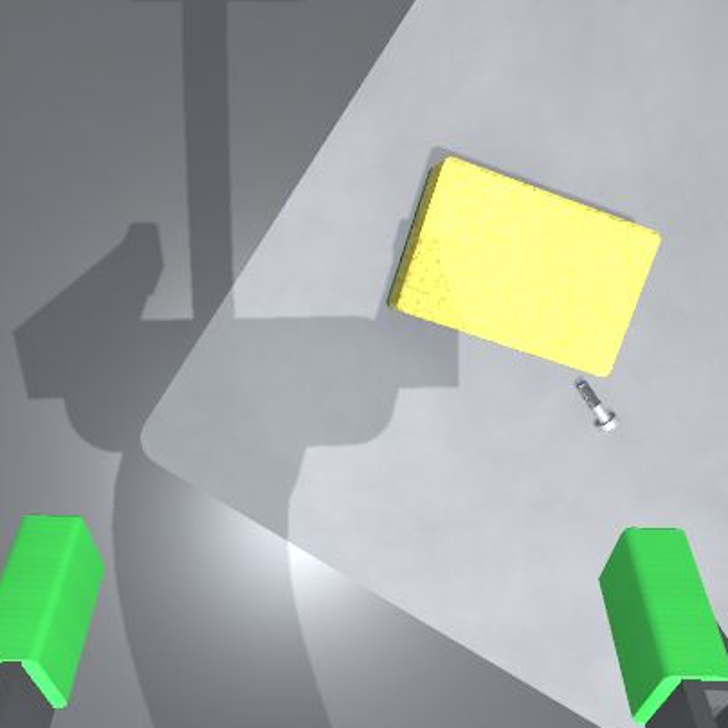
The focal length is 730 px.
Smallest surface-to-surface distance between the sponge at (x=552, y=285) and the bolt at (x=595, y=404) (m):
0.006
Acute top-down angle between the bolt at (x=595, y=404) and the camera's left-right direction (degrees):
53
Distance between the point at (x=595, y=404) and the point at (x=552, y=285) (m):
0.072
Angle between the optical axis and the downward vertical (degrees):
10
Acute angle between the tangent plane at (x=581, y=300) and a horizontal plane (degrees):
0
